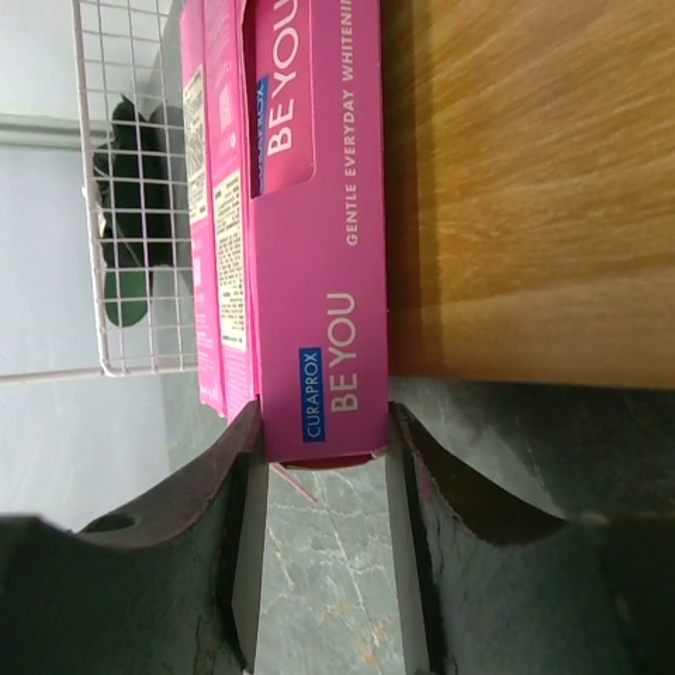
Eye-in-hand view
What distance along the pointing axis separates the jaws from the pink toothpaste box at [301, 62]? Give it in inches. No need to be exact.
2 in
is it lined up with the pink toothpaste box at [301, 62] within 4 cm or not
No
